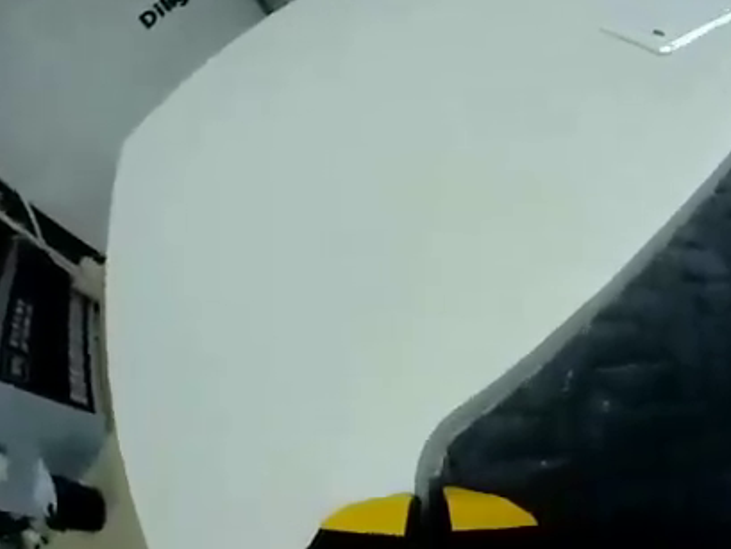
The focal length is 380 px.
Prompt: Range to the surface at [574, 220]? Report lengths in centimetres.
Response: 14.4

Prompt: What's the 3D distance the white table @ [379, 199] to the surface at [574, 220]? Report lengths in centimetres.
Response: 9.7

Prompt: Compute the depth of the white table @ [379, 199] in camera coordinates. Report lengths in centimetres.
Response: 19.6

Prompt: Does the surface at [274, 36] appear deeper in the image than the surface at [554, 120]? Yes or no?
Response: Yes.

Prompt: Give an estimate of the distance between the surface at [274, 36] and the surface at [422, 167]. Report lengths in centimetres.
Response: 41.8

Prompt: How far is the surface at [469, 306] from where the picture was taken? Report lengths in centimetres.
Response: 14.7

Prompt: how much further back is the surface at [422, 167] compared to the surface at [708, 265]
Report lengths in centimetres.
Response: 9.0

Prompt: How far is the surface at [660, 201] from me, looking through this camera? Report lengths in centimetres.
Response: 12.8

